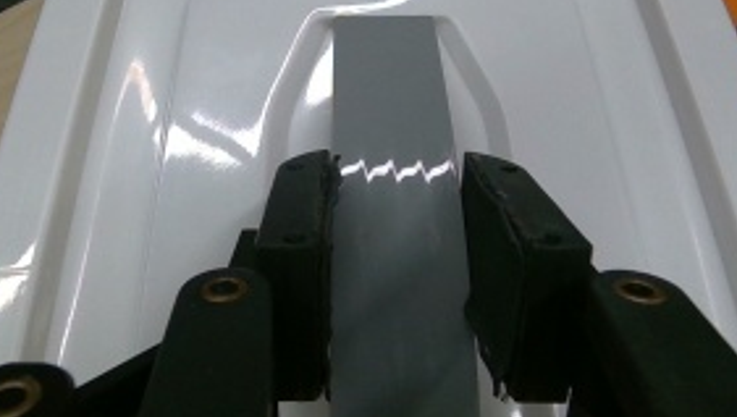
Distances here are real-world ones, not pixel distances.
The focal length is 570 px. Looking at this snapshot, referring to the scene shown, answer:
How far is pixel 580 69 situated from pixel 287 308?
0.10 m

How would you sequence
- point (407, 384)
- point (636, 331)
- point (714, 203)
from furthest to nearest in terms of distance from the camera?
point (714, 203), point (407, 384), point (636, 331)

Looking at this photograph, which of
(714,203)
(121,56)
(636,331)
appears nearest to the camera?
(636,331)

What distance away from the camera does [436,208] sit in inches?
3.92

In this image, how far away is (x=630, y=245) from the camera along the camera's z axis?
0.12 meters

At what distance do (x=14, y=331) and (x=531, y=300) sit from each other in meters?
0.08

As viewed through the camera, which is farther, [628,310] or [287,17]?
[287,17]

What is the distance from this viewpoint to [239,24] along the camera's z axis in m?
0.15

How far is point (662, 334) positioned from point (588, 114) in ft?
0.27

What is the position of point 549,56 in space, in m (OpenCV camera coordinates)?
(0.046, -0.039, 0.146)

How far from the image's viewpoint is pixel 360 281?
0.309 ft

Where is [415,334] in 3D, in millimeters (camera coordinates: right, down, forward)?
(7, 20, 91)

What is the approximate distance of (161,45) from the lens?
144 millimetres

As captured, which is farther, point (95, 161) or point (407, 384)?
point (95, 161)

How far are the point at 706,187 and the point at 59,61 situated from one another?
0.14 metres

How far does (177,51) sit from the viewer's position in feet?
0.47

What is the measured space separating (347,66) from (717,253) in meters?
0.08

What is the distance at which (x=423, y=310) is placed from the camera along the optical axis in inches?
3.66

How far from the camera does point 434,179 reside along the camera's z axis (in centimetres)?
10.2

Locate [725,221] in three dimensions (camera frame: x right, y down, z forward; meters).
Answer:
(0.070, 0.002, 0.113)

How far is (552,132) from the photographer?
0.439ft

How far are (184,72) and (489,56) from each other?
77 millimetres

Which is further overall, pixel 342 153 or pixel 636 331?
pixel 342 153
